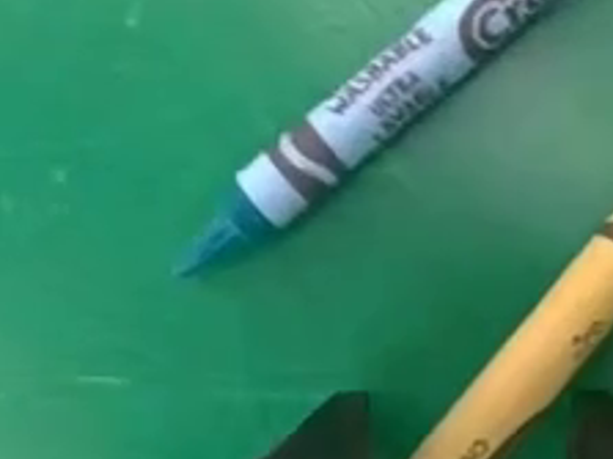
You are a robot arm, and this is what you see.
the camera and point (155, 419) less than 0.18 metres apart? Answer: yes
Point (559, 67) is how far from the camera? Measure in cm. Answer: 10.5 centimetres
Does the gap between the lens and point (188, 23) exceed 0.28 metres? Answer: no
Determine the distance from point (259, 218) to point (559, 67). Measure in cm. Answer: 4.0 centimetres
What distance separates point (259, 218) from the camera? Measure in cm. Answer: 10.8 centimetres
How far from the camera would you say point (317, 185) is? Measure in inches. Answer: 4.1 inches
